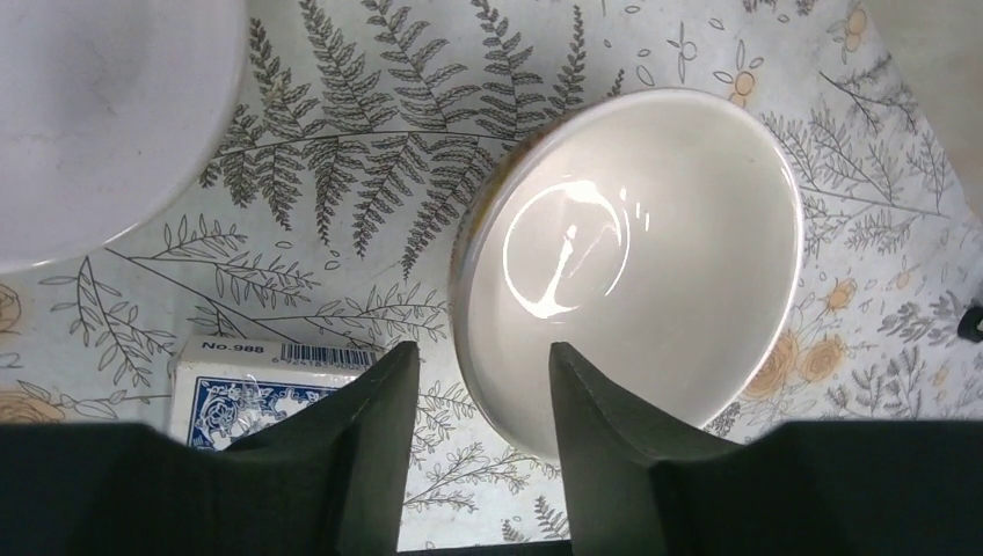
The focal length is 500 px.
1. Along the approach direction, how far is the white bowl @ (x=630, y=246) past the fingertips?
The white bowl @ (x=630, y=246): 0.054 meters.
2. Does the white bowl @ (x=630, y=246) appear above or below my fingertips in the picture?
In the picture, the white bowl @ (x=630, y=246) is above the fingertips.
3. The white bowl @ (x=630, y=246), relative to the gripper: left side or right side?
From what I can see, right.
